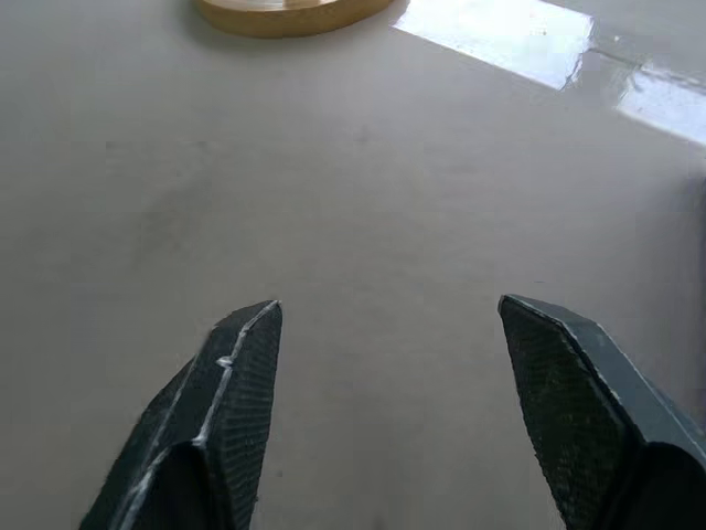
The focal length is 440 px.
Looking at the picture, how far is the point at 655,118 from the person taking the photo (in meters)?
0.18

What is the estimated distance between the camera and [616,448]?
0.195 ft

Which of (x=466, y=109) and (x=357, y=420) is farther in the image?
(x=466, y=109)

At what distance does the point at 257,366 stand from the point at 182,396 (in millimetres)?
18

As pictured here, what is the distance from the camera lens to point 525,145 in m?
0.18

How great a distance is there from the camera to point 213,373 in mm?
68

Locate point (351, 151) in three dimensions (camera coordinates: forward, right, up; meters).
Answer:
(0.186, 0.002, 0.048)

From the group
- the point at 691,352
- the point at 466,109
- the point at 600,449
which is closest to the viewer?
the point at 600,449

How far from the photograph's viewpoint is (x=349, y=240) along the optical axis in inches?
6.12

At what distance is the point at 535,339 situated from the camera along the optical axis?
0.08 meters

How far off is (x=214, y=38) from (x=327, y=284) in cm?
17.7

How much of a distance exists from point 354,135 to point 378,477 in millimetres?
142

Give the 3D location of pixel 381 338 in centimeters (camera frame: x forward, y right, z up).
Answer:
(12.7, 1.0, -2.2)

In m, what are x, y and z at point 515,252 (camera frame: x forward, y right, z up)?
(0.150, 0.058, 0.004)

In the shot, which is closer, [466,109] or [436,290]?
[436,290]

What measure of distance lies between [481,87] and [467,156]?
50mm

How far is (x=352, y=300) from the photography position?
0.14 metres

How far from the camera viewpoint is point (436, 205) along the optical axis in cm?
16.3

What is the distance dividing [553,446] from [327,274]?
87 mm

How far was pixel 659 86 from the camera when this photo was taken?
19.5 centimetres

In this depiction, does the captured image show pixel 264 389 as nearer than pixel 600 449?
No

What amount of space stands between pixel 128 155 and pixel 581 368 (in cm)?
19.5

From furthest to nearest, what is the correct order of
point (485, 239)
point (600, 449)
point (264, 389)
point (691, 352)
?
point (485, 239), point (691, 352), point (264, 389), point (600, 449)
